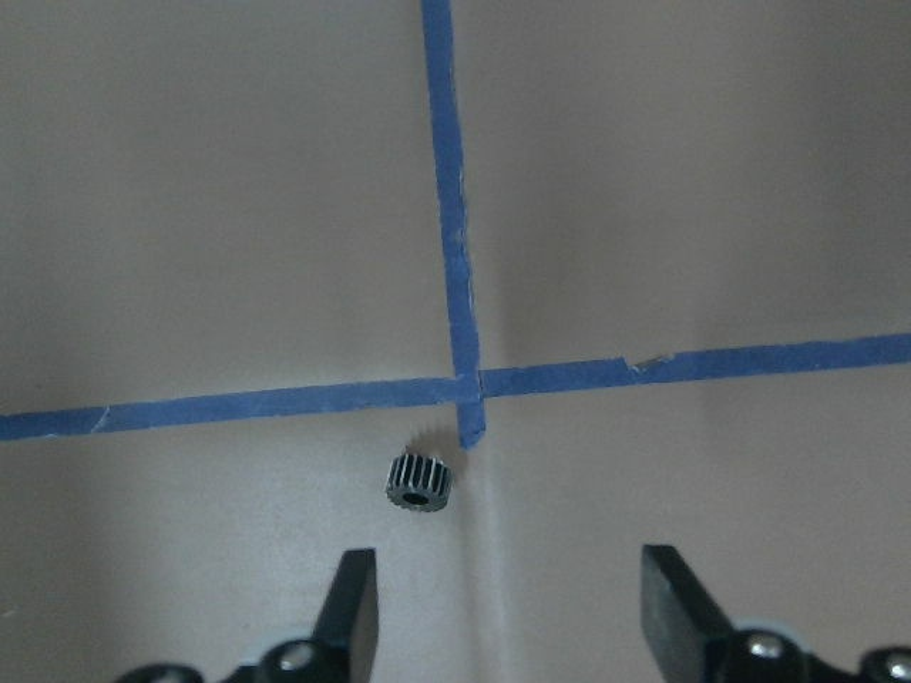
<question>In this picture, the small black toothed bearing gear is left of the gripper or right?</question>
<answer>Left</answer>
<question>How far is it, along the gripper's heading, from the fingertips to the small black toothed bearing gear?</question>
<answer>67 mm</answer>
